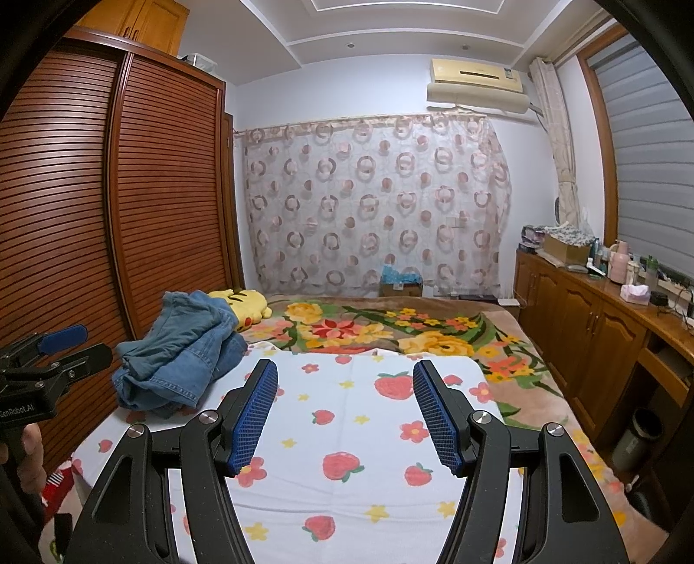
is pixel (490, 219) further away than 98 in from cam No.
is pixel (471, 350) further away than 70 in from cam No.
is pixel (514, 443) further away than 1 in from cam Yes.
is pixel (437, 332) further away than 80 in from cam No.
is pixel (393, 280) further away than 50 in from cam Yes.
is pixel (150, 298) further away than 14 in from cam Yes.
